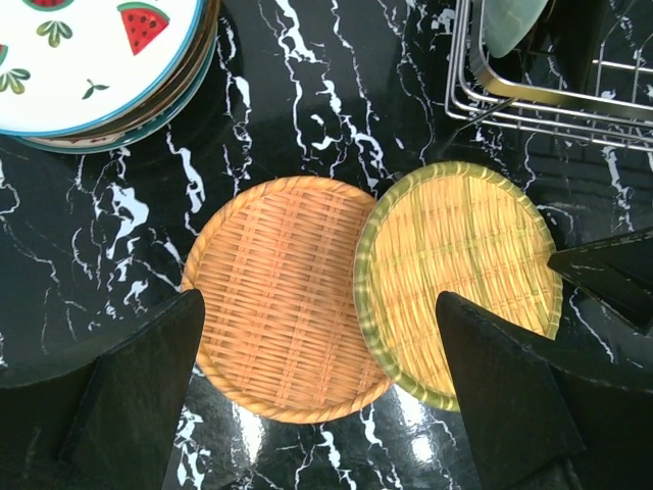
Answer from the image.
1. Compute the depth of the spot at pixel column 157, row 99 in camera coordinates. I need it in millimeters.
Maybe 264 mm.
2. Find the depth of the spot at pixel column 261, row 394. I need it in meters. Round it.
Maybe 0.29 m.
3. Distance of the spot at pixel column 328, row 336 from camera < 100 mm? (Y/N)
N
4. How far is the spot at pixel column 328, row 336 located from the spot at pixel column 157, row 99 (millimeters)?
Looks like 203 mm.
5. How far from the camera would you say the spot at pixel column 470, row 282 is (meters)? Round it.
About 0.30 m.
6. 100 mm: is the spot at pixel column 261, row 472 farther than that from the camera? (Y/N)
Y
